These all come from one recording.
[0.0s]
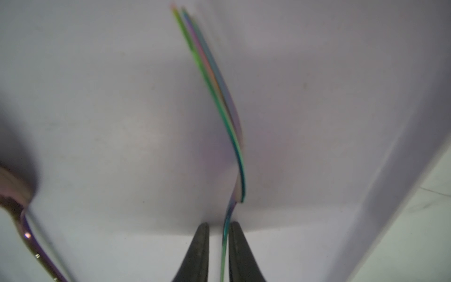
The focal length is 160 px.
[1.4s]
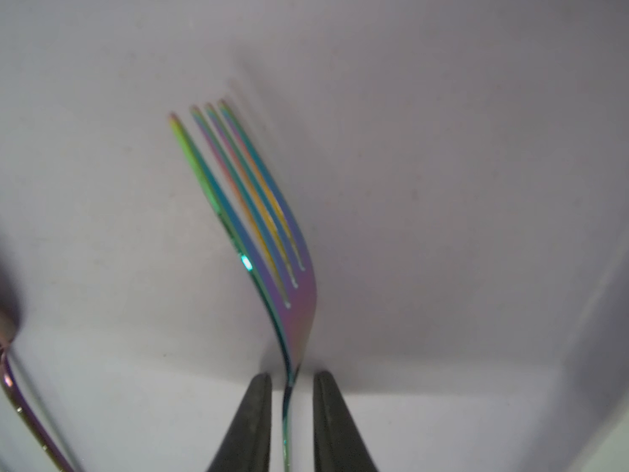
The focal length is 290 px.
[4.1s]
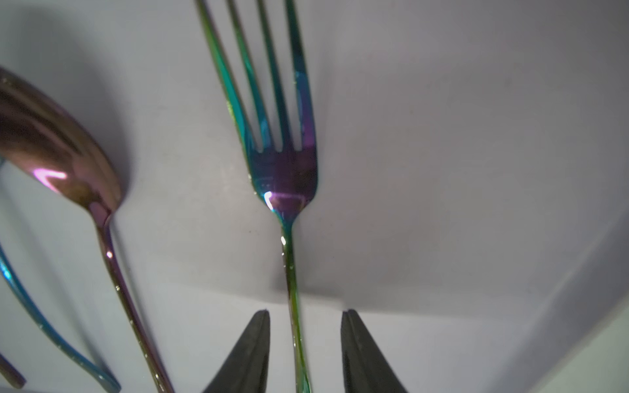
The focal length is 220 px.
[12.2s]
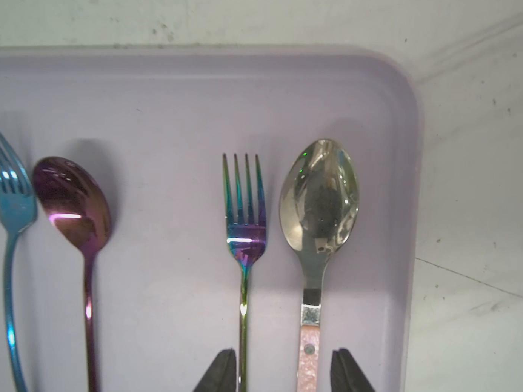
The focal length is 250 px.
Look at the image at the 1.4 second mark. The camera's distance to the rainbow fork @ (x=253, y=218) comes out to 65 mm.
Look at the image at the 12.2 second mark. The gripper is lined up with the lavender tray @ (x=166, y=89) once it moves 67 mm to the left and 85 mm up.
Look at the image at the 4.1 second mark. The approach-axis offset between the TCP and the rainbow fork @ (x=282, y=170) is 7 mm.
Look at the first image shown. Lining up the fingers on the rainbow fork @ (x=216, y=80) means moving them 2 mm to the left and 80 mm up.
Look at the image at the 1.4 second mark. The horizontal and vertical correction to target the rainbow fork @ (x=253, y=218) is 10 mm to the left and 60 mm up.
